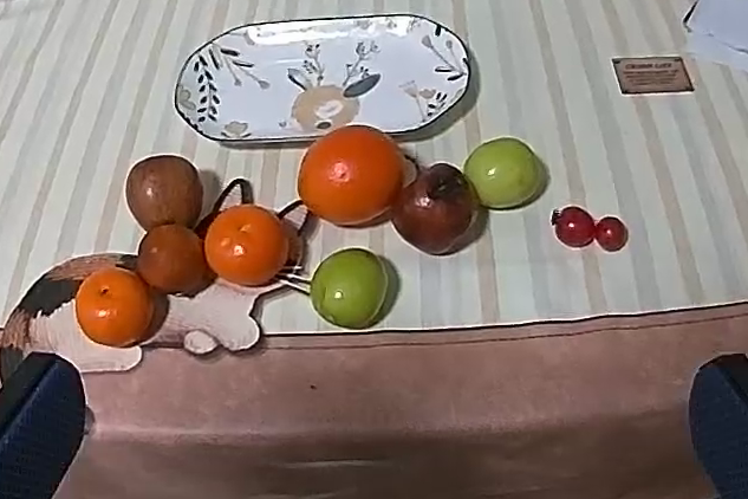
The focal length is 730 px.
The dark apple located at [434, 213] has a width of 6 centimeters.
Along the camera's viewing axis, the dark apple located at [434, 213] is 53 centimeters out.
